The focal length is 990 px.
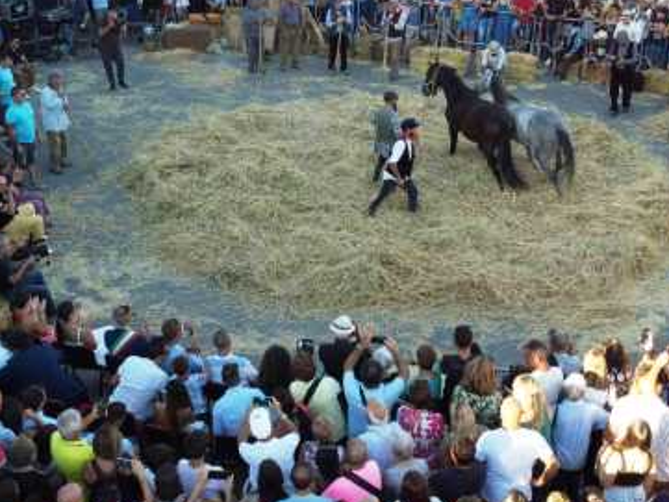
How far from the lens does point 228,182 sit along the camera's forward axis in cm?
1311

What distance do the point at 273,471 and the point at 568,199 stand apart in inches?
330

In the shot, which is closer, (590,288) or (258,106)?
(590,288)

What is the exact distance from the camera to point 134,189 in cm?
1341

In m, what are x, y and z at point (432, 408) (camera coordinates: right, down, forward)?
(0.66, 1.06, 6.61)

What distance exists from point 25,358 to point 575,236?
23.3 ft

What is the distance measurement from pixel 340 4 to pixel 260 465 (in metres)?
14.5

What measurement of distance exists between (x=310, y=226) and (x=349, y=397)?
17.7ft

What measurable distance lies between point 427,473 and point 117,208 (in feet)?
26.4

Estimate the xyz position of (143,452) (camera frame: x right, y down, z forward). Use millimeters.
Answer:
(-1214, 1287, 6322)

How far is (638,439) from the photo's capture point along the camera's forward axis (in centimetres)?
594

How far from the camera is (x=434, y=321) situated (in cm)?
1037

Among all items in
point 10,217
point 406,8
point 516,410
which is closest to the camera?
point 516,410

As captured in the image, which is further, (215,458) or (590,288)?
(590,288)

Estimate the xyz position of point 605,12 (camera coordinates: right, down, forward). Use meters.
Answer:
(5.25, -4.63, 19.05)

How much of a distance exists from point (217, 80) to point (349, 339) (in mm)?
11978

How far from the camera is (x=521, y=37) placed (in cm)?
2019

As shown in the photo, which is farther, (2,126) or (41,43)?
(41,43)

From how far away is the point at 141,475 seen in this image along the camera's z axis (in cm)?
568

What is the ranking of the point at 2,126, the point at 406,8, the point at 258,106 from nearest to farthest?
the point at 2,126 < the point at 258,106 < the point at 406,8

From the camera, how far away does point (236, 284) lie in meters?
11.0

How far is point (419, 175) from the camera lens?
13803 millimetres

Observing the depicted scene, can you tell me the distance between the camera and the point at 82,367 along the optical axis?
788 centimetres
